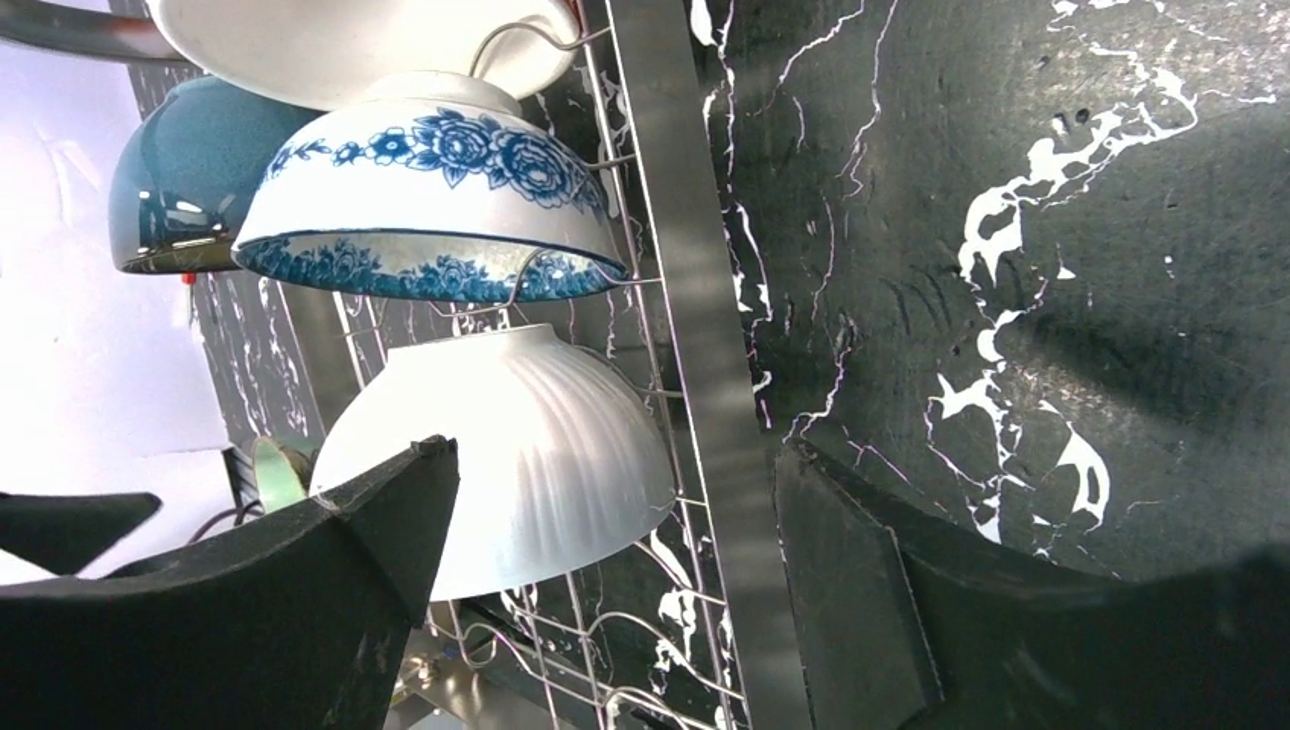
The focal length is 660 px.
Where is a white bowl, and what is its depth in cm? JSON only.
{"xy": [566, 493], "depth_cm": 18.0}
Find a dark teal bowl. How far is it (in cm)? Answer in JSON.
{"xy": [200, 152], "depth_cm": 24.5}
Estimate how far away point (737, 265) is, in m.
0.249
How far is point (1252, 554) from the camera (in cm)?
16.7
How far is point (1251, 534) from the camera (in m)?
0.166
